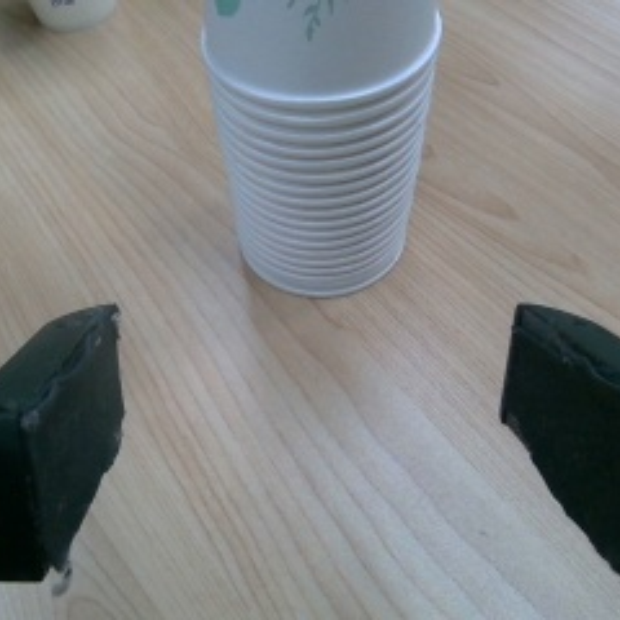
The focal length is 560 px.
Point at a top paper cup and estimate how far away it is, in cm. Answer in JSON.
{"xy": [298, 50], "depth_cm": 14.2}
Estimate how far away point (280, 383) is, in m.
0.211
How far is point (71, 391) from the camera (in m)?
0.075
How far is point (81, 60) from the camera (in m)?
0.338
